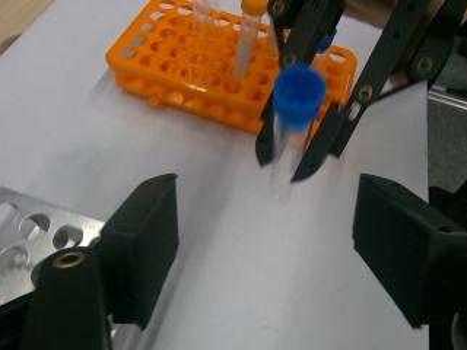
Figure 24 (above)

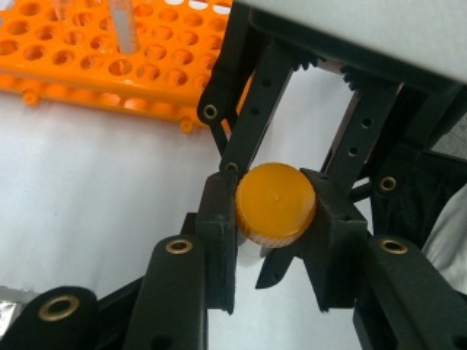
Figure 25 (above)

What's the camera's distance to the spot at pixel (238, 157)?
11.8 cm.
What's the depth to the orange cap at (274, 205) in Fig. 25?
8.9 cm.
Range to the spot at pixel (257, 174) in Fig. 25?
9.4 cm.
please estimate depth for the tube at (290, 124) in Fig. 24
10.6 cm.
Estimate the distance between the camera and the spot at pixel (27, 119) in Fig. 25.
27.7 cm.
